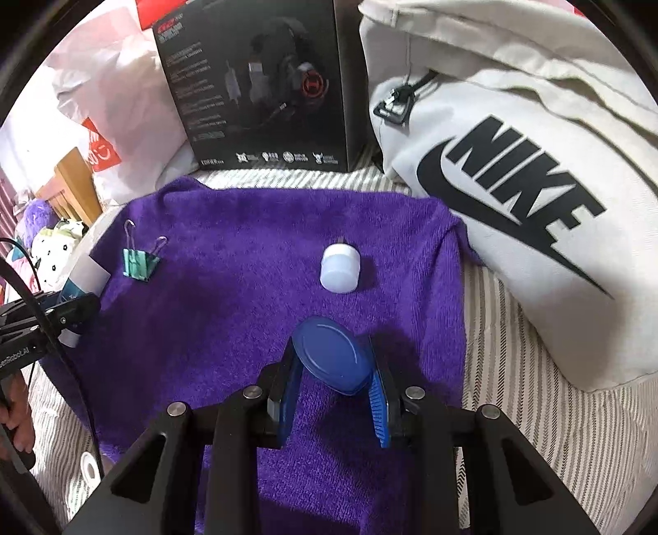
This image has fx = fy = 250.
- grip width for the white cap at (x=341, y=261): 2 centimeters
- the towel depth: 15 centimeters
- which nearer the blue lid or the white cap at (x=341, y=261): the blue lid
